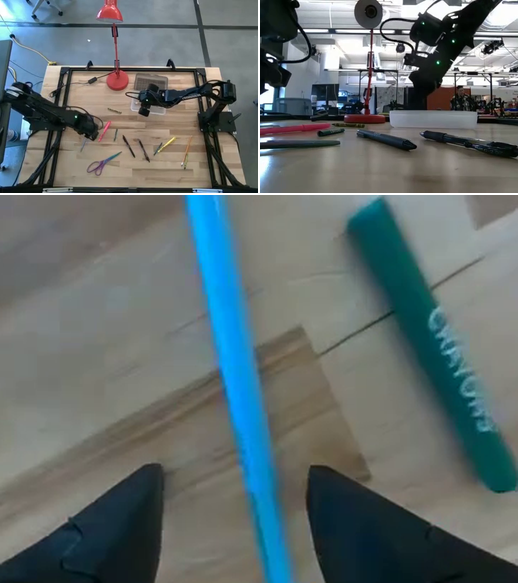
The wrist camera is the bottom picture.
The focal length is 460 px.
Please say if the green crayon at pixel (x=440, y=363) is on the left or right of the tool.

Should be right.

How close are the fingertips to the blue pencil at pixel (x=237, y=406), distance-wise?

Around 0.023 meters, I'd say.

